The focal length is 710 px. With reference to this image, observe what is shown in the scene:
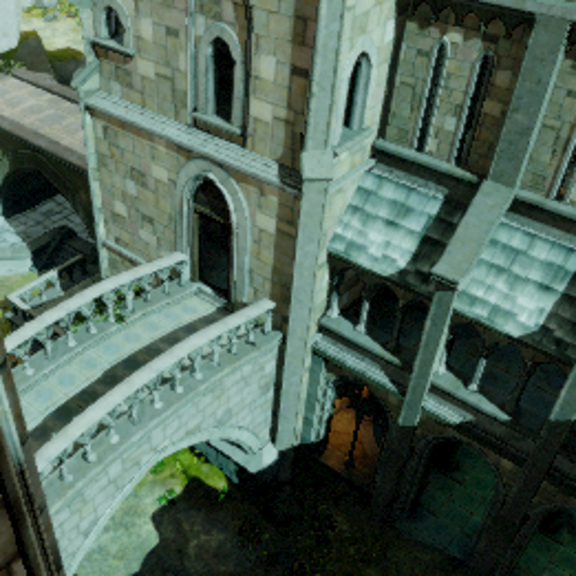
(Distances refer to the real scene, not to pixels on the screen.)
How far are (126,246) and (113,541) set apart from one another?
9.10 meters

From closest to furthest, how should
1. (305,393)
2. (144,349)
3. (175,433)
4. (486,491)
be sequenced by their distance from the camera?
(175,433)
(144,349)
(305,393)
(486,491)

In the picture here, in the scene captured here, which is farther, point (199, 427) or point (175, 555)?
point (175, 555)

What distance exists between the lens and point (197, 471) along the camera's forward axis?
22.1 meters

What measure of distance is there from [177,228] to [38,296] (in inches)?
409

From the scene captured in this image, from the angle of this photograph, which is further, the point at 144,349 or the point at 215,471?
the point at 215,471

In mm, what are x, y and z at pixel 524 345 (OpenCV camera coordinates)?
(4991, 1344, 16270)

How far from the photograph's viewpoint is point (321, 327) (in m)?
20.2

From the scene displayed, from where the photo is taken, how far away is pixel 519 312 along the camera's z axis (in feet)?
52.8

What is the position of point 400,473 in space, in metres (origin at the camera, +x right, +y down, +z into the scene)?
(2.99, 5.19, 19.74)

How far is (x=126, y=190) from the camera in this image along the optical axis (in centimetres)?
2024

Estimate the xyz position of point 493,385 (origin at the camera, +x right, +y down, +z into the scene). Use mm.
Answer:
(5254, 2664, 19488)

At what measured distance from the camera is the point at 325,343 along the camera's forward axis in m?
20.0

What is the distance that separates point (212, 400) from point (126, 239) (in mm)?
6609

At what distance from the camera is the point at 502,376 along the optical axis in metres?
19.8

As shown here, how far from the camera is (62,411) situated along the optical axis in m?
15.8

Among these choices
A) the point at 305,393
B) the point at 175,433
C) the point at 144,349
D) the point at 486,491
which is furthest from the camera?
the point at 486,491

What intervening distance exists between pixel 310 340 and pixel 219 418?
342cm

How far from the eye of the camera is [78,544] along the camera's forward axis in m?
15.1

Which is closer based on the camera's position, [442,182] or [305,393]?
[442,182]

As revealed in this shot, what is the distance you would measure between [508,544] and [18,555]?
1819 cm

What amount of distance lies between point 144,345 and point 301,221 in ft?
16.9

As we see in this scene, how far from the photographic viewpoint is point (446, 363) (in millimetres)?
18481
